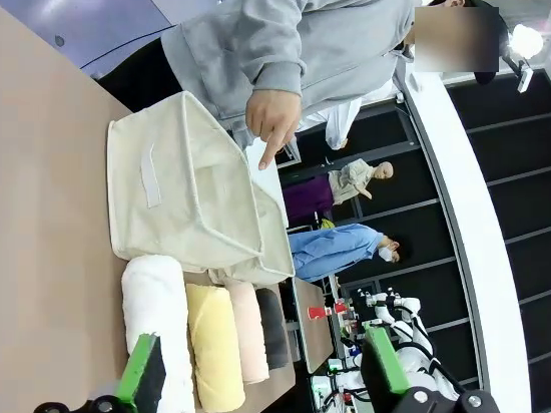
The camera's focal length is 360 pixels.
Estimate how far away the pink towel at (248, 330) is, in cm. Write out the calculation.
Actual span ≈ 21.0 cm
Edges: (240, 283), (258, 381)
Apparent span = √((258 - 240)² + (381 - 283)²) = 100 px
Distance = focal length × actual span / apparent span = 360 × 21.0 / 100 = 75.6 cm
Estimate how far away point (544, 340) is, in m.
3.10
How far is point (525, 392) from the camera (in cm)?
301.9
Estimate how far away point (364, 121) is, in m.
4.99
